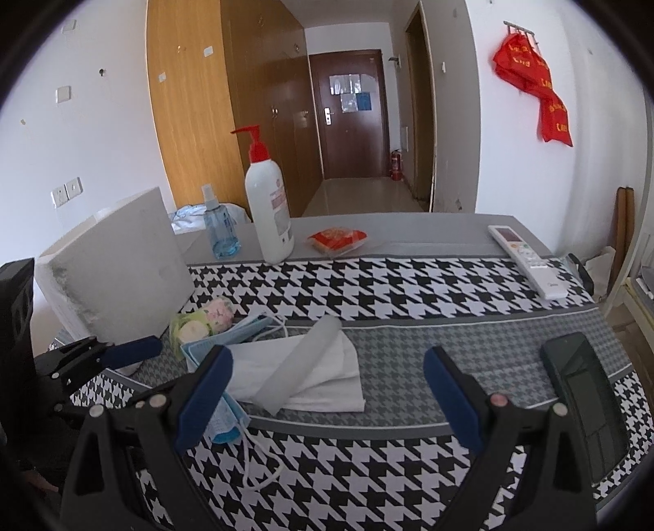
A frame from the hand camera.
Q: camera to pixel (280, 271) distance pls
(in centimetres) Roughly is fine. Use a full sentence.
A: The distance between the lens and pixel (280, 271) is 34 centimetres.
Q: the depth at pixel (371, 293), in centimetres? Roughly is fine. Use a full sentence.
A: Measured from the camera, pixel (371, 293) is 28 centimetres away.
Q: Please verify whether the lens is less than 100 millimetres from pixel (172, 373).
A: No
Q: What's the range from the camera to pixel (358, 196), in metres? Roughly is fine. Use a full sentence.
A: Relative to the camera, pixel (358, 196) sits at a depth of 2.84 metres.
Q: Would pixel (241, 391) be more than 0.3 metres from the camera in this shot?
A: No
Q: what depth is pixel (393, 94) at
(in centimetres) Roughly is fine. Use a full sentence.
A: In this image, the depth of pixel (393, 94) is roughly 274 centimetres.
